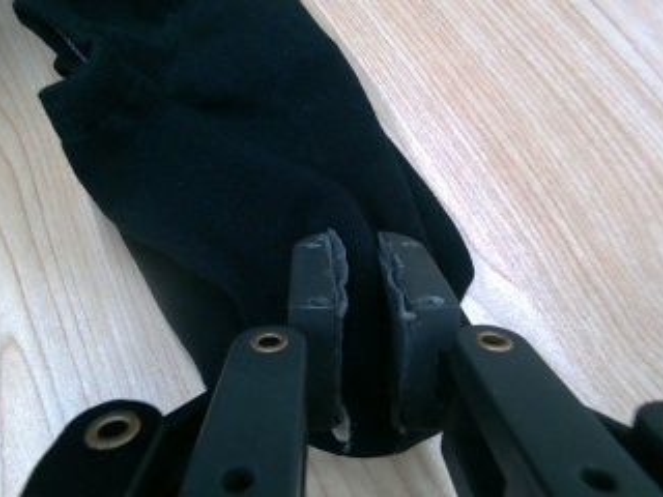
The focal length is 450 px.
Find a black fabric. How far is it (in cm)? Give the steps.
Location: (235, 158)
Endpoints: (142, 267), (376, 122)
Apparent size = sqrt((376 - 142)^2 + (267 - 122)^2) = 275 px
True size: about 7.3 cm
Distance from the camera = focal length * true size / apparent size = 450 * 7.3 / 275 = 11.9 cm
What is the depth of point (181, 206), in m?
0.113
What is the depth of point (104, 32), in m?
0.149
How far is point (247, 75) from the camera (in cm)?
13.9
